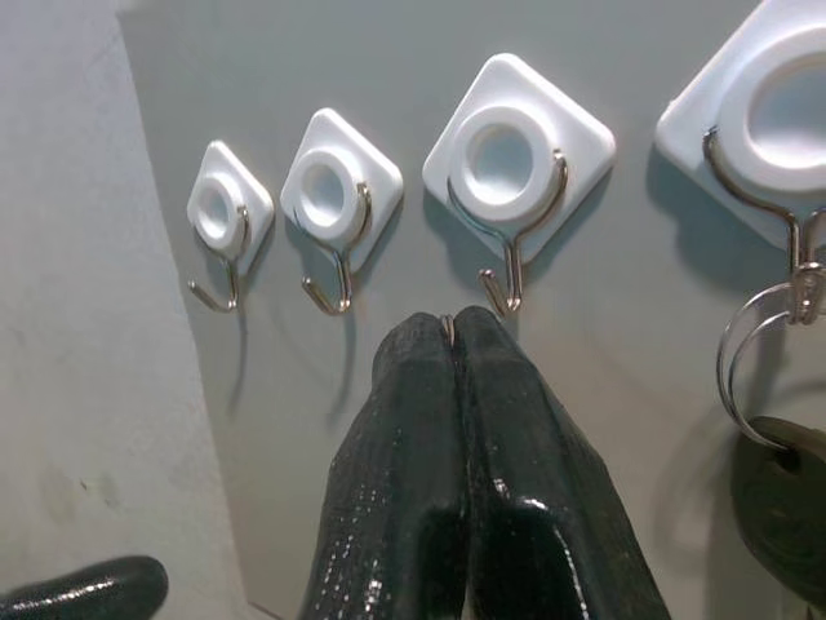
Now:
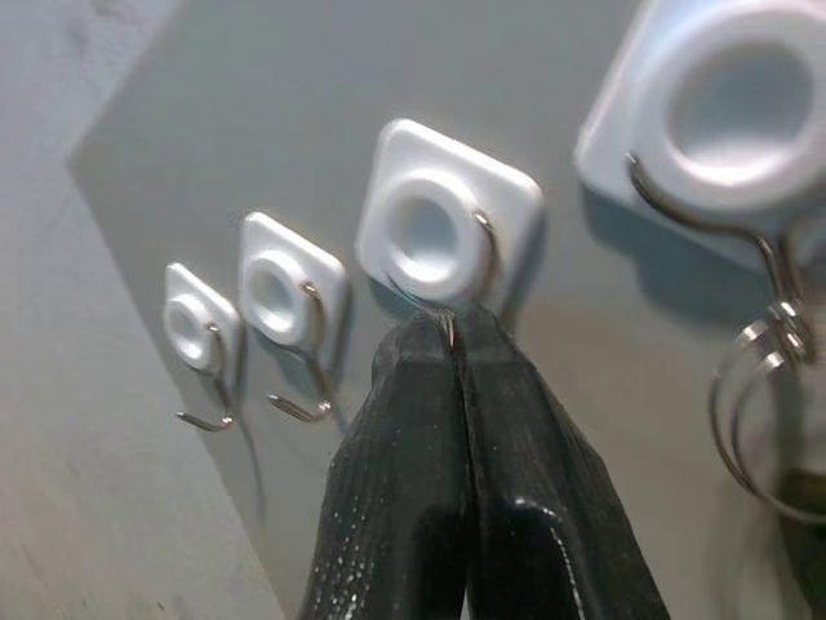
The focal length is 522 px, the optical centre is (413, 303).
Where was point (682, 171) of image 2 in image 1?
[748, 150]
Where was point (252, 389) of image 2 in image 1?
[262, 280]
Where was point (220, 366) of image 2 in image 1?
[238, 251]
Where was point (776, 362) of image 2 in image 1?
[772, 324]
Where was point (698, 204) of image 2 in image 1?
[752, 181]
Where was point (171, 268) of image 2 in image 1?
[212, 144]
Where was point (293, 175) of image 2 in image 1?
[379, 80]
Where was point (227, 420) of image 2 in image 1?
[232, 304]
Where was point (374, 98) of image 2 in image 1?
[486, 28]
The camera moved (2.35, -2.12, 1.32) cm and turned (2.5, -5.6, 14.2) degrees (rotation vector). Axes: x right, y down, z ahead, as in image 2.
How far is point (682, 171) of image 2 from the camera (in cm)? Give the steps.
Same point in image 1: (748, 150)
Lens distortion: small
With the camera's turn undone = (748, 150) rotated by (-2.5, 5.6, -14.2) degrees = (769, 77)
Parallax in y = 77 − 171 = -94 px
Pixels from centre = 77 − 303 = -226 px
Depth = (focal length × move down − pixels from centre × move ahead) ÷ parallax = (522 × (-2.12) − (-226) × 1.32) ÷ (-94) = (-1106.64 − (-298.32)) ÷ (-94) = -808.32 ÷ (-94) = 8.6 cm
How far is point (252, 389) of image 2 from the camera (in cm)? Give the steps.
Same point in image 1: (262, 280)
Lens distortion: small
With the camera's turn undone = (262, 280) rotated by (-2.5, 5.6, -14.2) degrees = (317, 334)
Parallax in x = 317 − 252 = 65 px
Pixels from centre = 317 − 413 = -96 px
Depth = (focal length × move right − pixels from centre × move ahead) ÷ parallax = (522 × 2.35 − (-96) × 1.32) ÷ 65 = (1226.7 − (-126.72)) ÷ 65 = 1353.42 ÷ 65 = 20.8 cm
